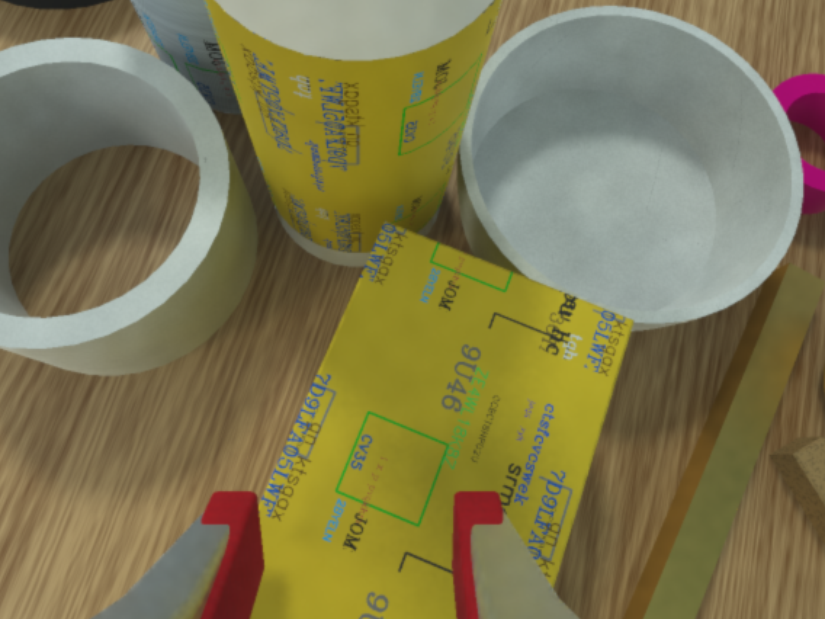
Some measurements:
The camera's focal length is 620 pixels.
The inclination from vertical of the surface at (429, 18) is 0°.
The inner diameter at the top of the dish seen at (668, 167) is 4.0 in.
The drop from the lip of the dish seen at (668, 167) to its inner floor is 1.4 in.
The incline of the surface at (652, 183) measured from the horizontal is 0°.
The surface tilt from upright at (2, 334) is 90°.
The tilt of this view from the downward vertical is 15°.
